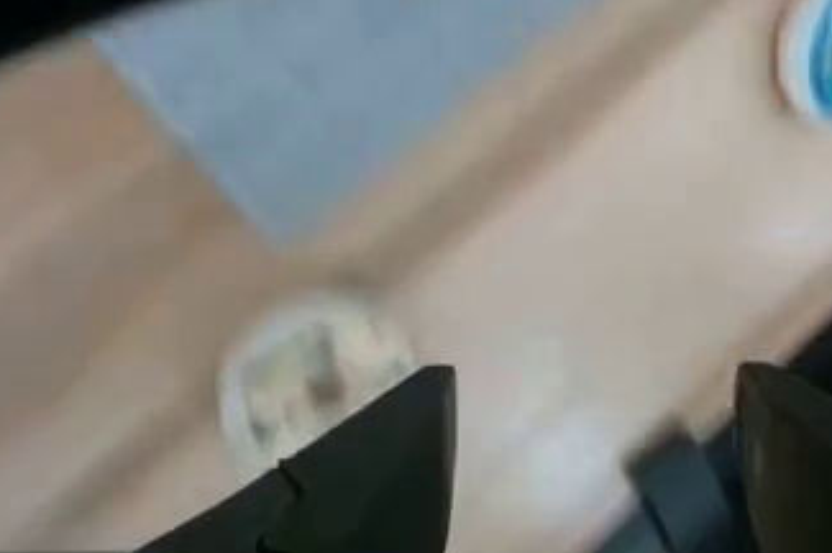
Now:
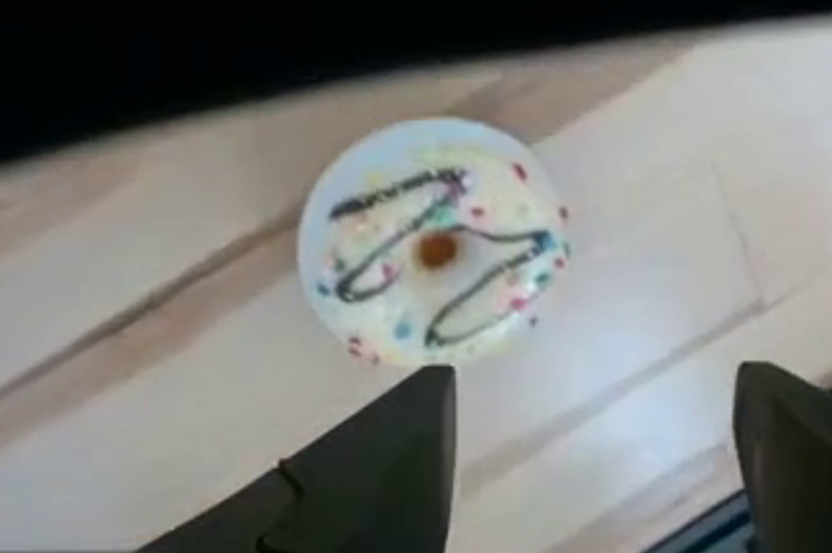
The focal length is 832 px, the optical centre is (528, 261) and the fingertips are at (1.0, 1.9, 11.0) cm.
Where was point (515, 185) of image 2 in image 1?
[372, 335]
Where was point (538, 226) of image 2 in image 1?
[393, 358]
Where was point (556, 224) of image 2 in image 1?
[407, 353]
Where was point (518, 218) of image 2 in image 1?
[377, 357]
